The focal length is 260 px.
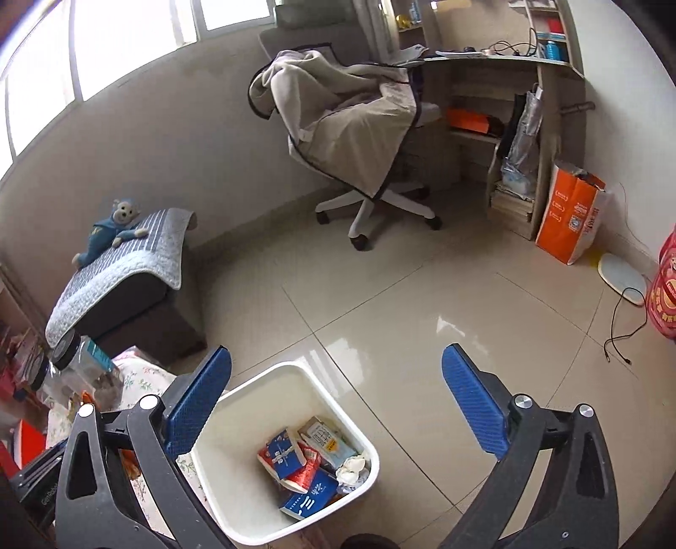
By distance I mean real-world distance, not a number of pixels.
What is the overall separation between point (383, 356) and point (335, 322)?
0.617 feet

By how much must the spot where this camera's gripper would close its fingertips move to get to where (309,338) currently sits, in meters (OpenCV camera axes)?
(-0.082, 0.143, 0.603)

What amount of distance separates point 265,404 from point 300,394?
0.197 feet

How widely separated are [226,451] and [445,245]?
929mm

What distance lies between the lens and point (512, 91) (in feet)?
2.39

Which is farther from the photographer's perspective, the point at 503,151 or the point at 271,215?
the point at 271,215

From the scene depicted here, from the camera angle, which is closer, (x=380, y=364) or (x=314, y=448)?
(x=314, y=448)

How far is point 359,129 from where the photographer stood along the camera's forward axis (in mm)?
659

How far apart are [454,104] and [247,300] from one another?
53.46 inches

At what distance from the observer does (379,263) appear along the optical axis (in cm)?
92.1

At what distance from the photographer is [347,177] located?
2.423ft

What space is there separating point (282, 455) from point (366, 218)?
0.87 m

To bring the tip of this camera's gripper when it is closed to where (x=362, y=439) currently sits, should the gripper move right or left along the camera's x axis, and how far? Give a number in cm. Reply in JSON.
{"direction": "right", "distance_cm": 2.7}

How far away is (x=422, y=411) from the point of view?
50.9 centimetres

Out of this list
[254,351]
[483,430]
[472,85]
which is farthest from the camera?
[472,85]

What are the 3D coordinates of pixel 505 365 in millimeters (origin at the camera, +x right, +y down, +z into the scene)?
(417, 224, 526)

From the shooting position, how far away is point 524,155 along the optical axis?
2.131 ft

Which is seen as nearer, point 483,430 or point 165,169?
point 483,430

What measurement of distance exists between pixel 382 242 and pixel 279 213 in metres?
0.59

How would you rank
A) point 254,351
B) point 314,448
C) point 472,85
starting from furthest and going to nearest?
point 472,85 → point 254,351 → point 314,448

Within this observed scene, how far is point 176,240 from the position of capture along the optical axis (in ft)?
2.59

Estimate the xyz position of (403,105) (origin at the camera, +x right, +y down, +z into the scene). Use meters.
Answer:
(0.206, -0.540, 0.679)

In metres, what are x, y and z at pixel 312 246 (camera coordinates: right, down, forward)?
(-0.106, -0.123, 1.090)

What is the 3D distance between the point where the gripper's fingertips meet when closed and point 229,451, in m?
0.39

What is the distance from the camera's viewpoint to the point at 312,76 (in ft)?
2.15

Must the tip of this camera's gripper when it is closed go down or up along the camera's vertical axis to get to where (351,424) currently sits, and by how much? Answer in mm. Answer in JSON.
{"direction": "down", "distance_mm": 139}

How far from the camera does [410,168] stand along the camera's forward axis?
126.6 cm
